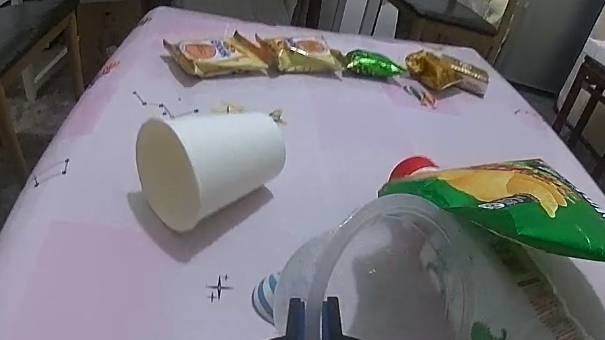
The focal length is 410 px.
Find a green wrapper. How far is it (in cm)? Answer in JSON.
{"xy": [365, 64], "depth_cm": 48.1}
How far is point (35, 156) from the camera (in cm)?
95.2
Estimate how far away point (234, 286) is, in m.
0.234
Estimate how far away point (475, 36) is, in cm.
120.1
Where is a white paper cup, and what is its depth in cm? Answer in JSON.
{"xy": [197, 165], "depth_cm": 21.5}
